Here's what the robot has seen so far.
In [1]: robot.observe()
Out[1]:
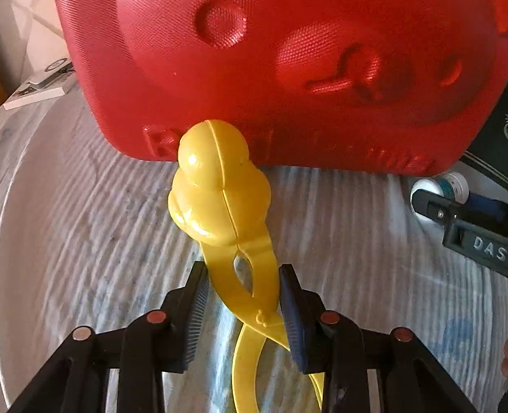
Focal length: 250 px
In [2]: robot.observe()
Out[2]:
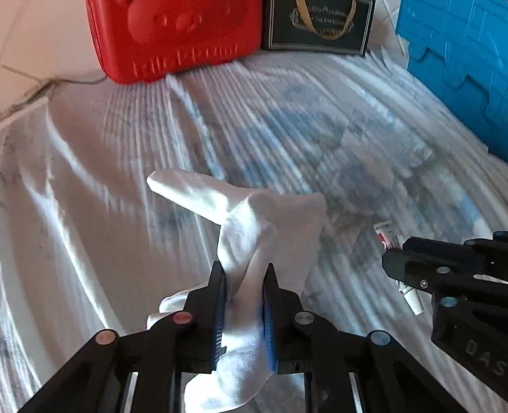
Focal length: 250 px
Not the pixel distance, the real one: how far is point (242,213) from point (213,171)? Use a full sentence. The straight-line distance between point (242,213) and point (213,171) is 14 cm.
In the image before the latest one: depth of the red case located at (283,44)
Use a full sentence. From the lens, the red case located at (283,44) is about 9 cm away.
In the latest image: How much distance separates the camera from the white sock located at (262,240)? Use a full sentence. Measured from the camera, the white sock located at (262,240) is 11 cm away.
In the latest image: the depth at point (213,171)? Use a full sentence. The range from the camera to point (213,171) is 24 cm.
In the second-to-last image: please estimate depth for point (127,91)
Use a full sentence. The distance between the lens and point (127,91) is 12 cm.
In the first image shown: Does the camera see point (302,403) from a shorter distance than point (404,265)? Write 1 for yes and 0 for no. 1
